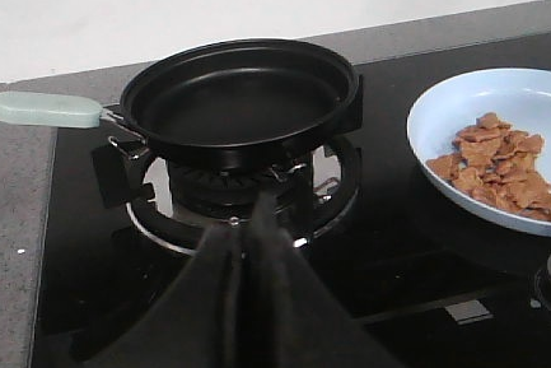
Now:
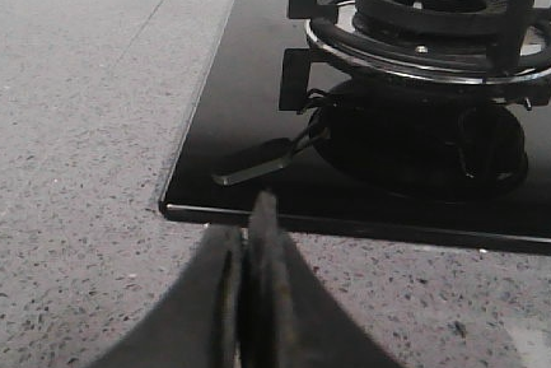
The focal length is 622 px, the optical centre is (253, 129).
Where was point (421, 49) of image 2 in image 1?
[234, 220]
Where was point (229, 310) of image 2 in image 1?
on the gripper
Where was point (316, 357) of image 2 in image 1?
on the gripper
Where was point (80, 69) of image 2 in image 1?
out of view
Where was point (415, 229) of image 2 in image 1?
out of view
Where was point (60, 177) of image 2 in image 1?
out of view
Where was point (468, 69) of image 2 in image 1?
hidden
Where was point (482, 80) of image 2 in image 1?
hidden
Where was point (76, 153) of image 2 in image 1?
out of view
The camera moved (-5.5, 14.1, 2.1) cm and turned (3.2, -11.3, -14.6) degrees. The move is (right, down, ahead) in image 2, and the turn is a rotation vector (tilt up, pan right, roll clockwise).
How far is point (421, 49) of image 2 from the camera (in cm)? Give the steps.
Same point in image 1: (234, 220)
Lens distortion: small
Without the rotation = (234, 220) rotated by (-3.2, 11.3, 14.6) degrees = (329, 264)
Parallax in y = 264 - 49 = 215 px
Pixels from centre = 264 - 129 = 135 px
Depth = (focal length · move down - pixels from centre · move ahead) / parallax = (622 · 14.1 - 135 · 2.1) / 215 = (8770.2 - 283.5) / 215 = 8486.7 / 215 = 39.5 cm
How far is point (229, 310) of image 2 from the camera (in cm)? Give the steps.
Same point in image 1: it moves with the camera, so can't triangulate
Estimated depth ≈ 9.3 cm
